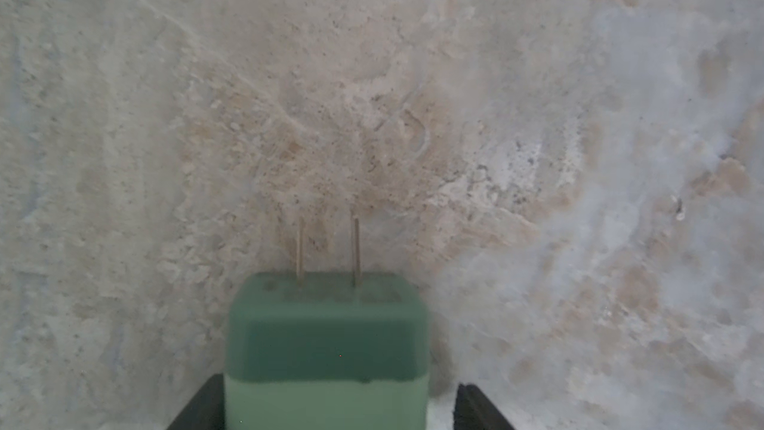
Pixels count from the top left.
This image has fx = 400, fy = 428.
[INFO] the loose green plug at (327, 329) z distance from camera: 7.7 cm.
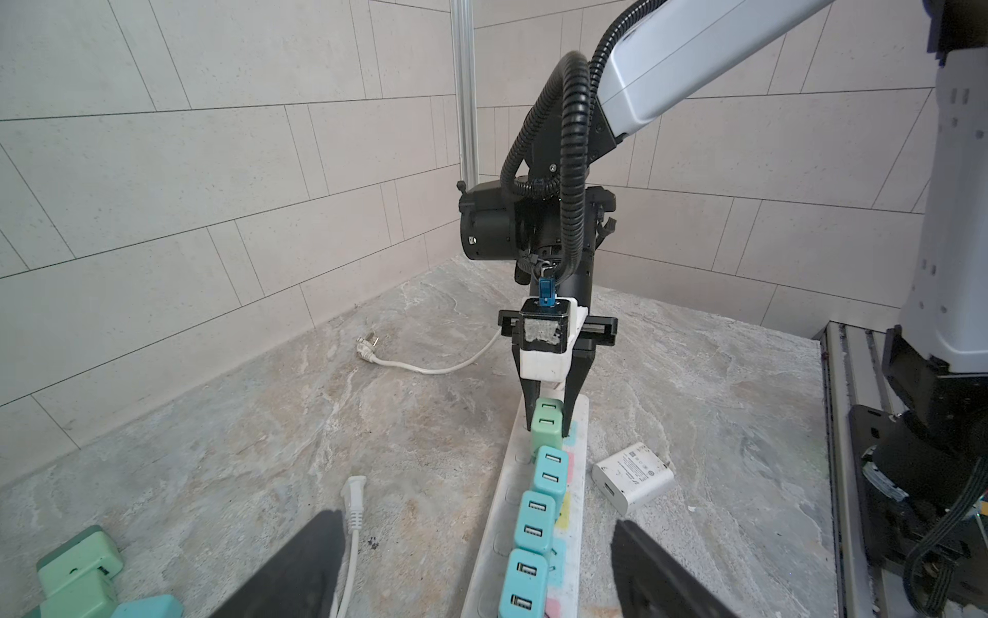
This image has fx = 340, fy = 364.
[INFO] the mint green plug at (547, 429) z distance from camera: 30.5 cm.
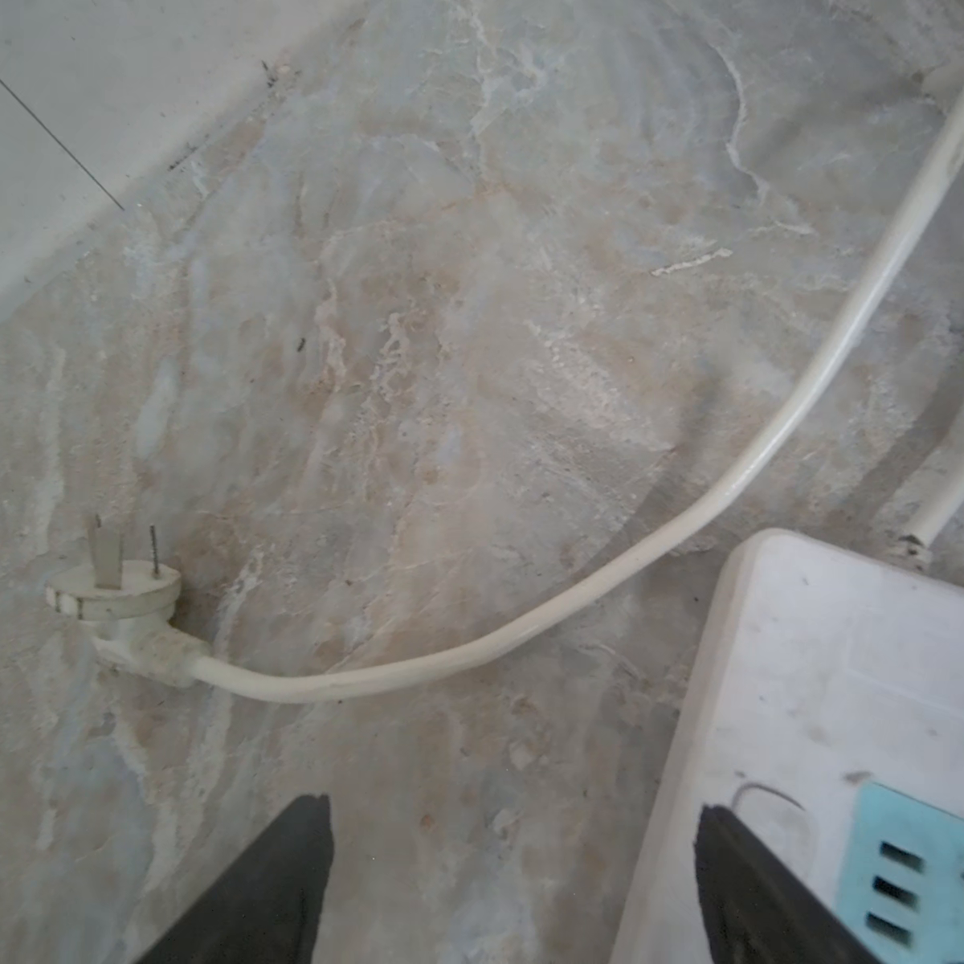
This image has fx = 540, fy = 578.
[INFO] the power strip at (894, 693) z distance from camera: 11.6 cm.
